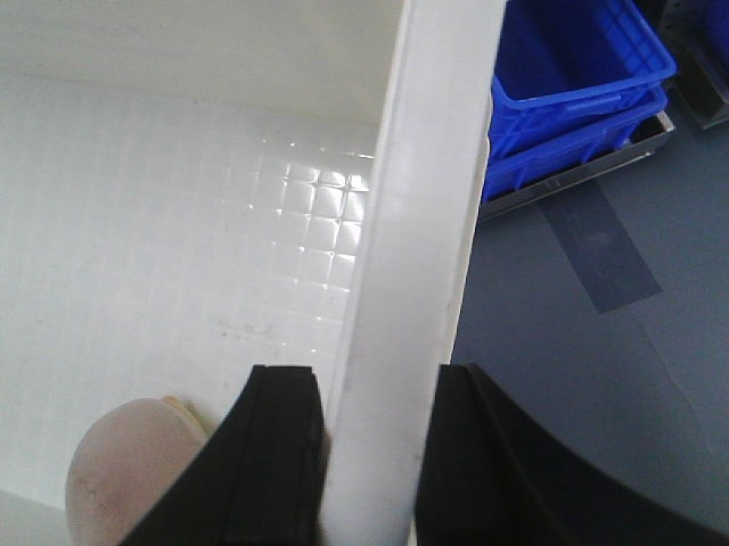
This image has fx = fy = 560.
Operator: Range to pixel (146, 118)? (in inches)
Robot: Around 13 in.
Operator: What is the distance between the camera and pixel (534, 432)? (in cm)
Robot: It's 9 cm away.
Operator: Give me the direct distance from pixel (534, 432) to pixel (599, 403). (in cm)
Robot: Best guess: 114 cm.
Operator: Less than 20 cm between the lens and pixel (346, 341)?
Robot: yes
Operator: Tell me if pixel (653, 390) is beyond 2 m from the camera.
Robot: no
